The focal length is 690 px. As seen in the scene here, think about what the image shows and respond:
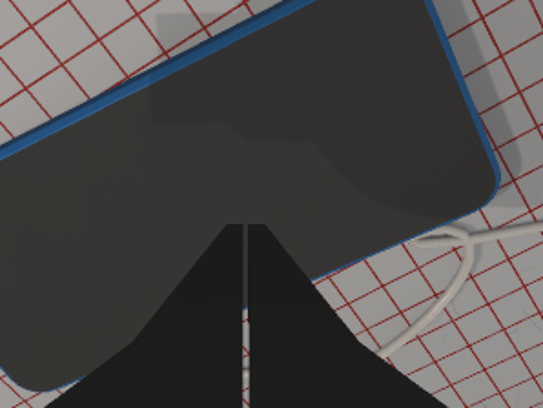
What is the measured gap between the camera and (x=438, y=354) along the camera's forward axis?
22.7cm

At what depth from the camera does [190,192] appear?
18.3 centimetres

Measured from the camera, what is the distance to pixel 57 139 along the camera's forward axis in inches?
6.80

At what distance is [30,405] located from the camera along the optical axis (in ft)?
0.753

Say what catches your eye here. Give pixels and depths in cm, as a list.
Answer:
- phone (197, 152): 17.7 cm

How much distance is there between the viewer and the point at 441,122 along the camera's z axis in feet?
0.578
